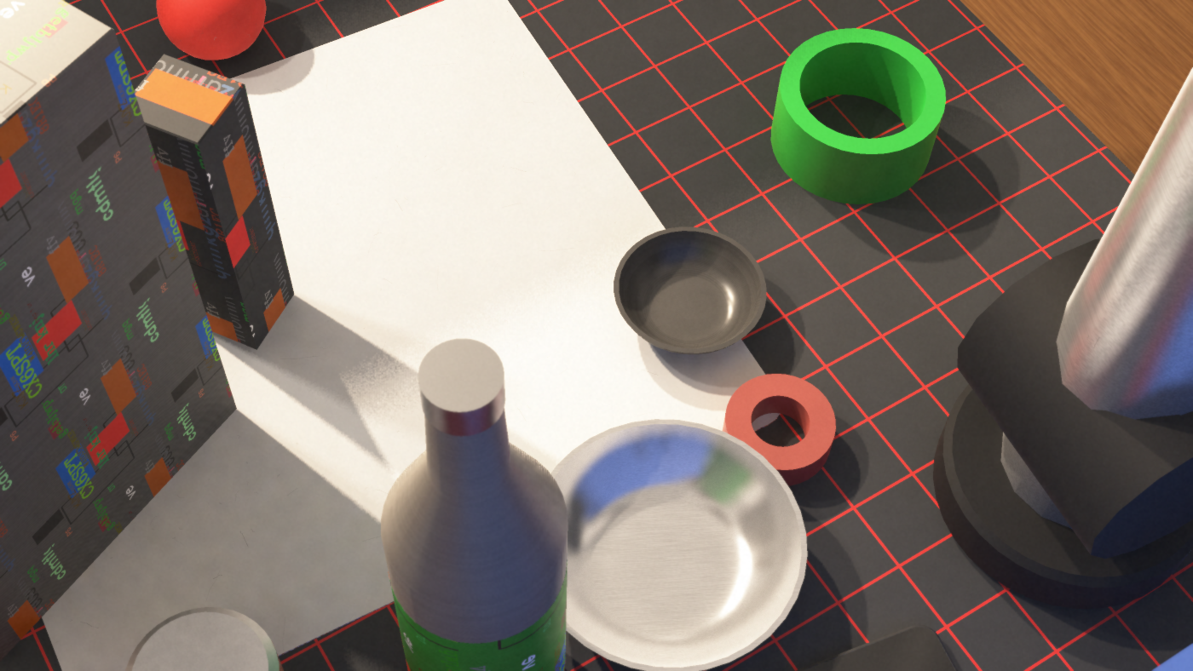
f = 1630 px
Length of the straight line joining the bowl near (677, 545) and the box near (218, 195)? Give it in mm.
Answer: 296 mm
Length of the straight line joining point (660, 492) and point (1066, 197)? Give it in mm.
Answer: 328 mm
Length of the straight line joining point (706, 612) and point (1154, 554)? Give it in mm.
Answer: 229 mm
Length of the straight line joining point (729, 42) and point (410, 662)? Give it in mm.
Answer: 497 mm
